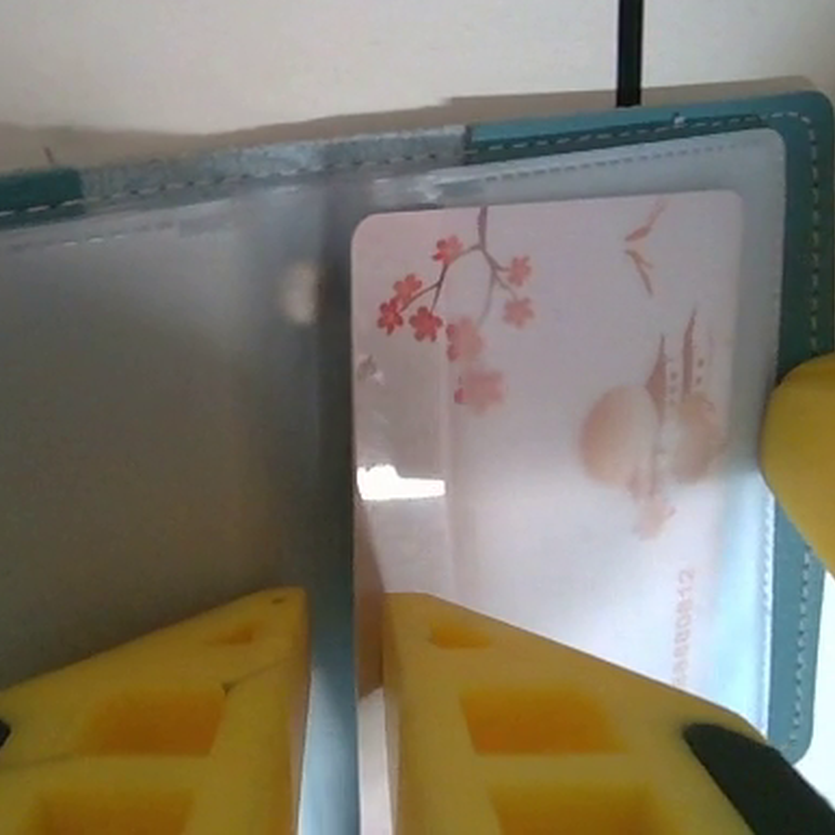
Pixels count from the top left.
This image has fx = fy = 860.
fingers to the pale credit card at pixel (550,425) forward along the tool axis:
2 cm
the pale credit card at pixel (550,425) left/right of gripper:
right
